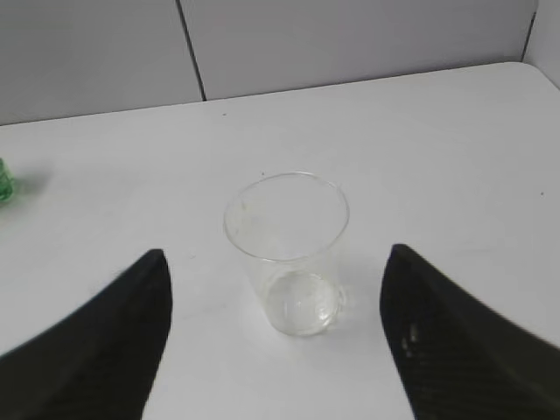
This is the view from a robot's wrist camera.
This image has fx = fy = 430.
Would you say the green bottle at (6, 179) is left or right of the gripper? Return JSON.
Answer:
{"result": "left"}
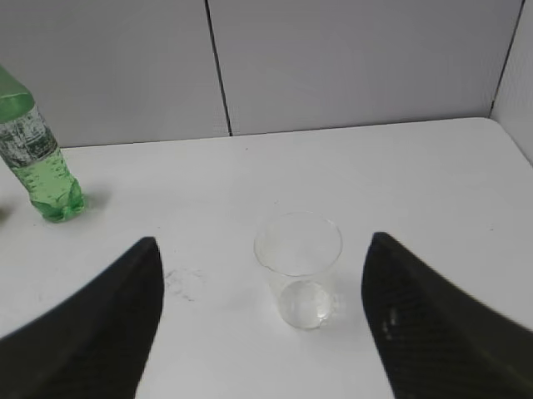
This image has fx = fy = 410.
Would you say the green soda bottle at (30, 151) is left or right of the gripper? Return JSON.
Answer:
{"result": "left"}
